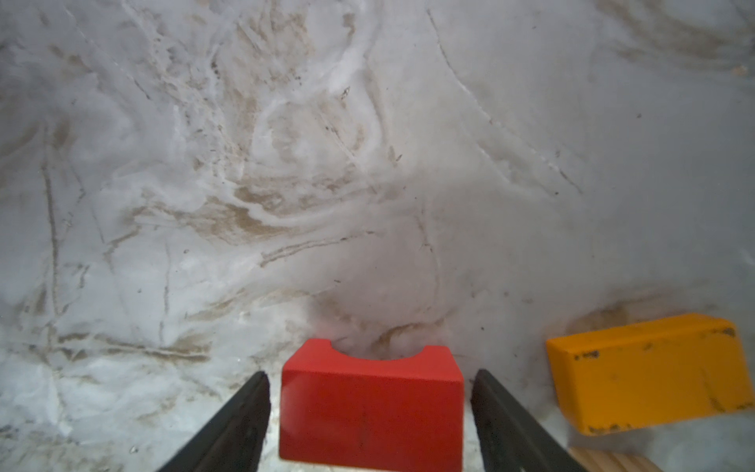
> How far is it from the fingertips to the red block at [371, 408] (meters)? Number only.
0.01
